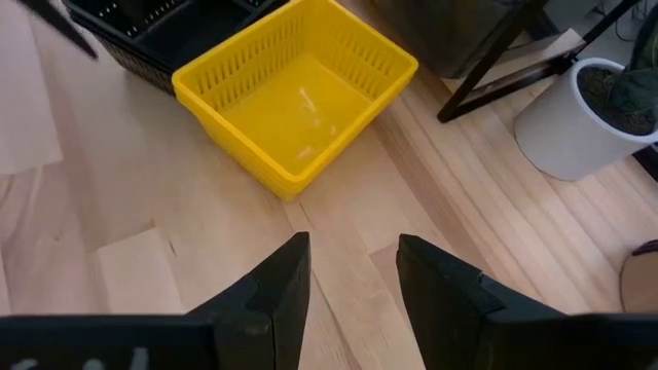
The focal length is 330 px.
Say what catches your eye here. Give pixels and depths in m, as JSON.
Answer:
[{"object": "yellow basket", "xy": [298, 98], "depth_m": 0.315}]

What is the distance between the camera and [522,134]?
34.2cm

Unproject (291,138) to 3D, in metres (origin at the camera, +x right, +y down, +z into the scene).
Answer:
(-0.032, -0.043, 0.296)

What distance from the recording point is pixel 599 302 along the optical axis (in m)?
0.28

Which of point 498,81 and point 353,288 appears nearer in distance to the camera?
point 353,288

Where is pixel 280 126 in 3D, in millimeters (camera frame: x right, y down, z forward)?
(-42, -54, 299)

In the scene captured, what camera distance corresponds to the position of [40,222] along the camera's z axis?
0.23 metres

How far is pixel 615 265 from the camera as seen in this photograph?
0.30 metres

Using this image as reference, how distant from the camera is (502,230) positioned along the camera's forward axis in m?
0.30

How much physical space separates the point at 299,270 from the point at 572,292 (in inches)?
11.96

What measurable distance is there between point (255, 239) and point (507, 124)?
29.0 centimetres

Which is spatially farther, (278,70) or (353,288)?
(278,70)

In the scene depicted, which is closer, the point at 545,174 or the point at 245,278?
the point at 245,278

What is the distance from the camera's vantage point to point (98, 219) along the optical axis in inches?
9.41

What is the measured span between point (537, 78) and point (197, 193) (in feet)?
1.31

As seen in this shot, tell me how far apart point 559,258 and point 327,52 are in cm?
28.5

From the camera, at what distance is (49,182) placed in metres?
0.24

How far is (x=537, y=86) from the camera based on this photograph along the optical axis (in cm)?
39.4
